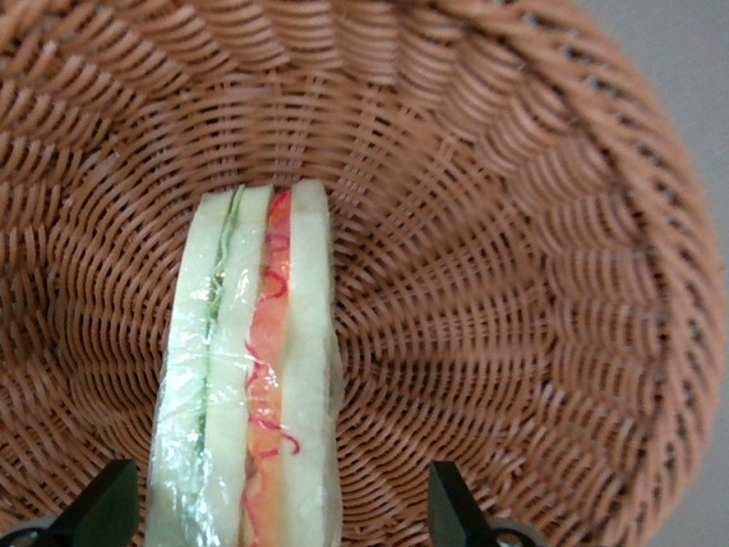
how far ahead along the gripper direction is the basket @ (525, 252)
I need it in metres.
Roughly 0.037 metres
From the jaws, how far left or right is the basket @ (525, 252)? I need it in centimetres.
9.0 centimetres to the right
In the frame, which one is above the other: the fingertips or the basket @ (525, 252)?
The basket @ (525, 252)
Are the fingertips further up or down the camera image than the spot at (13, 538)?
Up
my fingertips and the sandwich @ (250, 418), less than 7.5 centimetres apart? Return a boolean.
True
